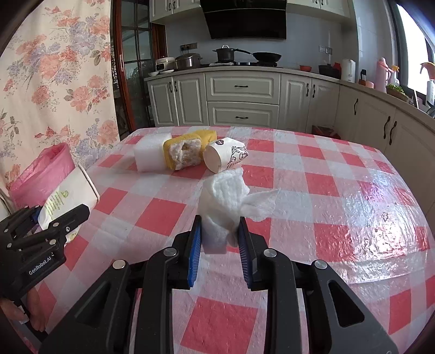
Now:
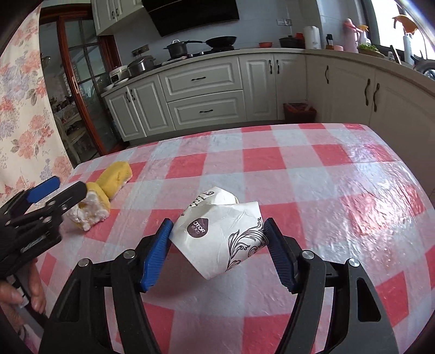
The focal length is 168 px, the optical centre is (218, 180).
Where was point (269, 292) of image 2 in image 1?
[323, 212]
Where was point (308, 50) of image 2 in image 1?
[343, 81]
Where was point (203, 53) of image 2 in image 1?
[249, 64]
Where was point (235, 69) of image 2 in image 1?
[276, 85]
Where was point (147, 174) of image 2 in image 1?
hidden
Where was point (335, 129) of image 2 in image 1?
[356, 147]
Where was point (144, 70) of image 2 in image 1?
[191, 66]
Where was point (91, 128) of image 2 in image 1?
[128, 108]
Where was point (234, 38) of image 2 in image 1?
[279, 56]
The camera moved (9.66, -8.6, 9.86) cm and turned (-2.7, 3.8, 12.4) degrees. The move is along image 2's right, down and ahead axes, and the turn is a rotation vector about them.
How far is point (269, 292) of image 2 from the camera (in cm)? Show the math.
Same point in image 1: (323, 212)
Lens distortion: too large to triangulate
Depth by eye ≈ 10.8 cm
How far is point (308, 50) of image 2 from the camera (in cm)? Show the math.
Same point in image 1: (343, 81)
Lens distortion: too large to triangulate
Depth by eye ≈ 89.4 cm
